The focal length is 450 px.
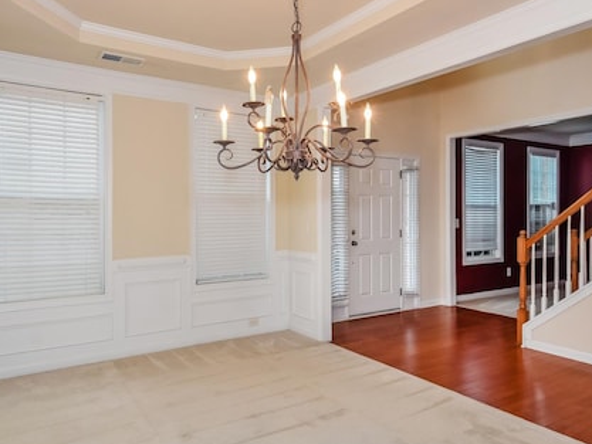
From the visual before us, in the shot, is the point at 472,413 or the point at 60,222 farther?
the point at 60,222

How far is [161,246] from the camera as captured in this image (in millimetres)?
4352

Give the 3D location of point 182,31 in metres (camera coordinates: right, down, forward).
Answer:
(-0.93, -1.54, 3.59)

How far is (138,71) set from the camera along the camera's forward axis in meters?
4.08

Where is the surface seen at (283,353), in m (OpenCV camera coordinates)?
(-0.13, 1.25, 4.25)

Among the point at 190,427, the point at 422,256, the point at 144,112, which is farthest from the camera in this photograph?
the point at 422,256

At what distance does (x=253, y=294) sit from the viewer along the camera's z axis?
194 inches

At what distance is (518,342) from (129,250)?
3955mm

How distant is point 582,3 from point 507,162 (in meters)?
4.96

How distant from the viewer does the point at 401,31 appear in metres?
3.30

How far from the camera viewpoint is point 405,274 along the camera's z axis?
627cm

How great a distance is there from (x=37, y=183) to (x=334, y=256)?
10.7 feet

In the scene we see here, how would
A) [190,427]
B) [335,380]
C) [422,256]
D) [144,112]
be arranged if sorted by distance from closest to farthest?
[190,427] < [335,380] < [144,112] < [422,256]

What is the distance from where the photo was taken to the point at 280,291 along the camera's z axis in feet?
16.8

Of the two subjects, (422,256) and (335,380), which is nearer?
(335,380)

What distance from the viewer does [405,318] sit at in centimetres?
575

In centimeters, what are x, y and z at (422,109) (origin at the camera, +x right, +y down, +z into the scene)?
(175, -157, 638)

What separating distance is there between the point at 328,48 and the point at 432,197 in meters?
3.48

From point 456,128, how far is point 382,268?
89.3 inches

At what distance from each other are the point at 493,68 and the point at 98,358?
5.75 meters

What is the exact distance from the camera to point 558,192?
816cm

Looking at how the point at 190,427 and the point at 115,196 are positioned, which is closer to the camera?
the point at 190,427

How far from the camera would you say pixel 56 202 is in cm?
382
